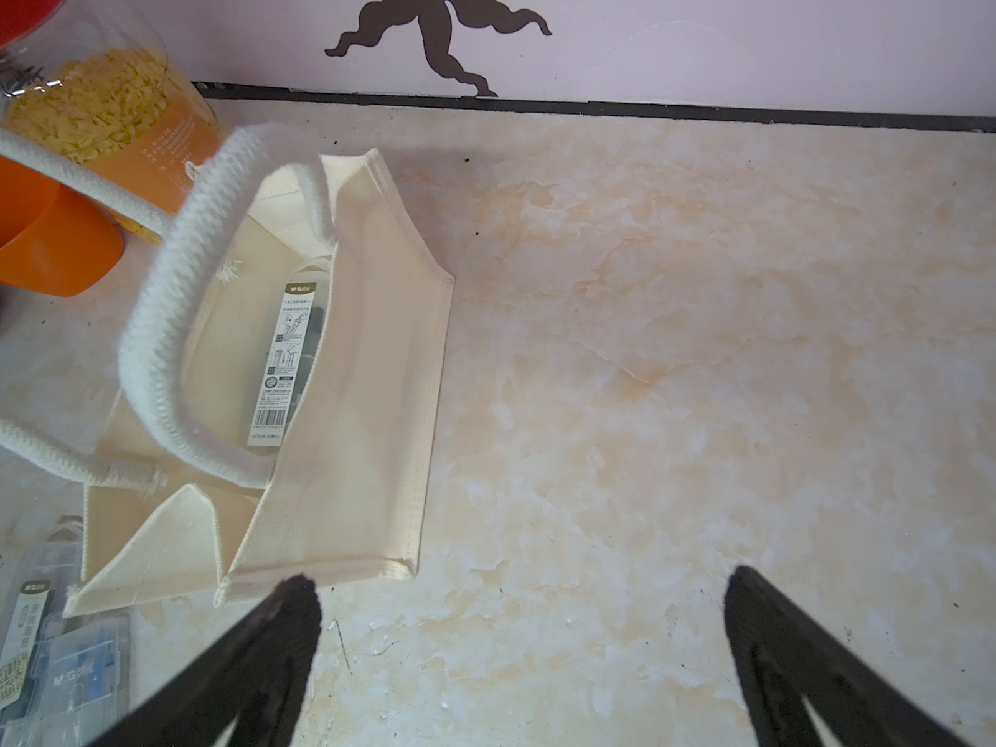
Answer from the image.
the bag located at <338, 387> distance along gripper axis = 14 centimeters
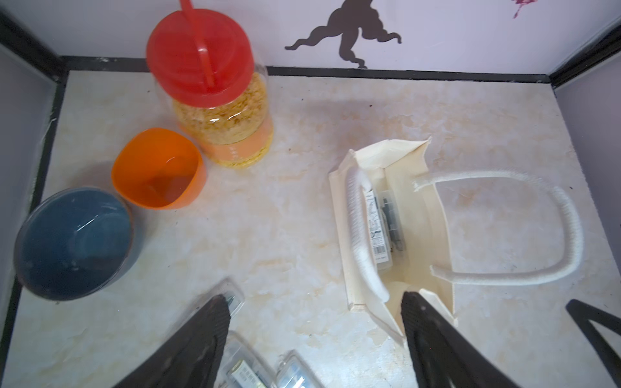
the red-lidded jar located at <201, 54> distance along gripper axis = 16 centimeters
